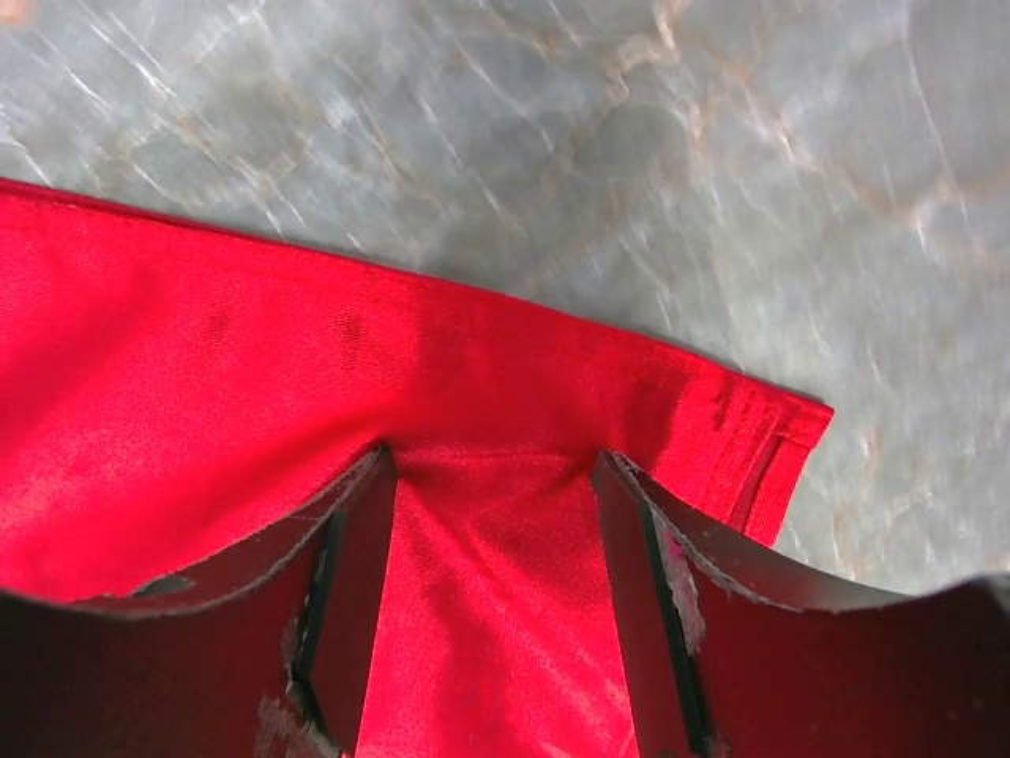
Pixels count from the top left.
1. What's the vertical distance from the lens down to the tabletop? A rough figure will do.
approx. 5 inches
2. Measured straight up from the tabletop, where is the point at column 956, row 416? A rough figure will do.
approx. 0 inches
